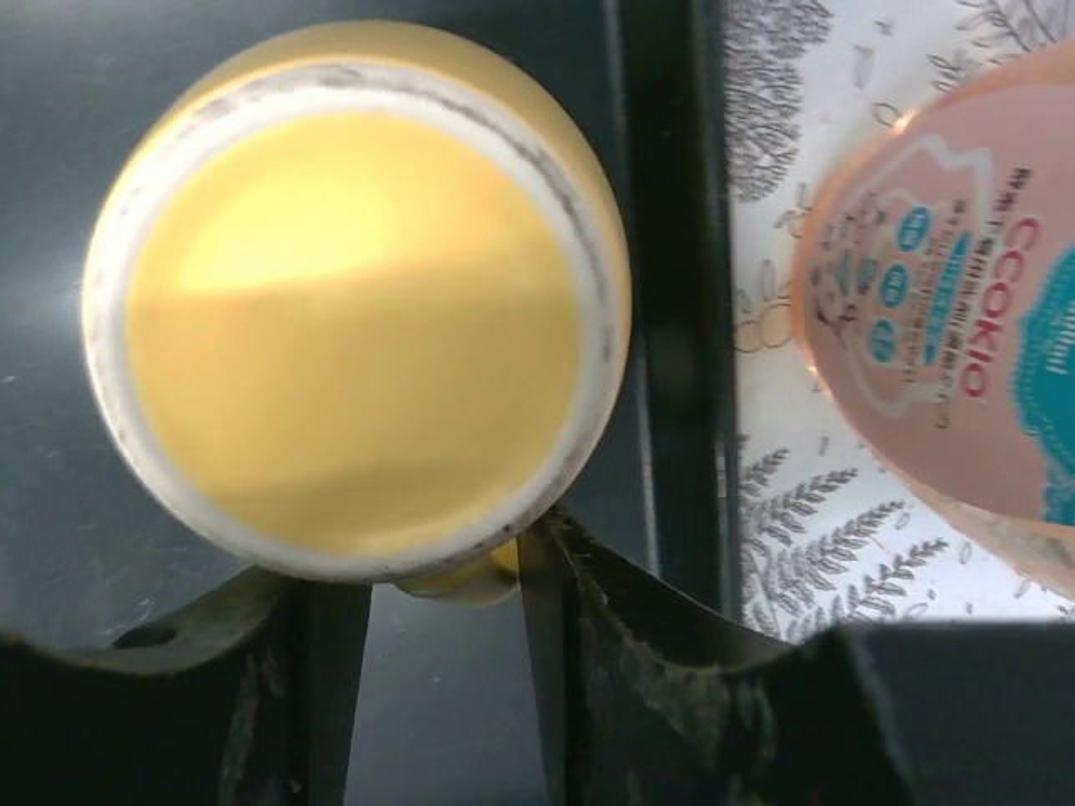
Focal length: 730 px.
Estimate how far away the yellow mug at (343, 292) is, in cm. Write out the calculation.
Physical size ≈ 5.9 cm
Opposite edges: (121, 173), (600, 430)
Size in the image = √((600 - 121)² + (430 - 173)²) = 544 px
Distance = focal length × physical size / size in the image = 730 × 5.9 / 544 = 7.9 cm
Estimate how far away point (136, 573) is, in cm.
20.2
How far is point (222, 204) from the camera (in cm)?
7.5
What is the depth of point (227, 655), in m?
0.065
